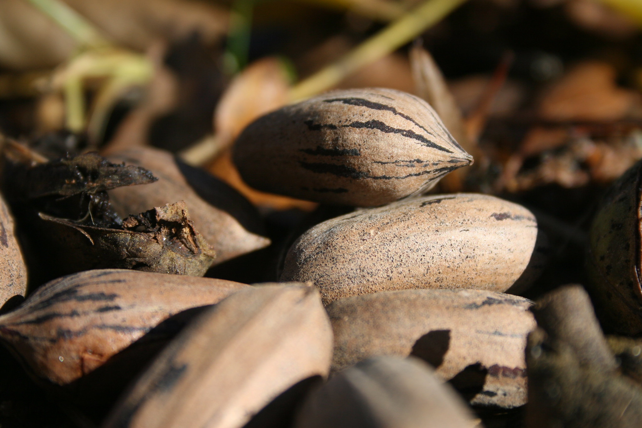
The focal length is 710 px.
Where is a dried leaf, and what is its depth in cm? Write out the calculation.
Pixel: (134, 243)
Edge pixels: (52, 242), (210, 247)
Apparent size = √((210 − 52)² + (247 − 242)²) = 158 px
Real size ≈ 2.4 cm
Depth = focal length × real size / apparent size = 710 × 2.4 / 158 = 10.8 cm
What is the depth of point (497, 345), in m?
0.096
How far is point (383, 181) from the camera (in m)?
0.110
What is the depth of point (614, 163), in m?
0.146
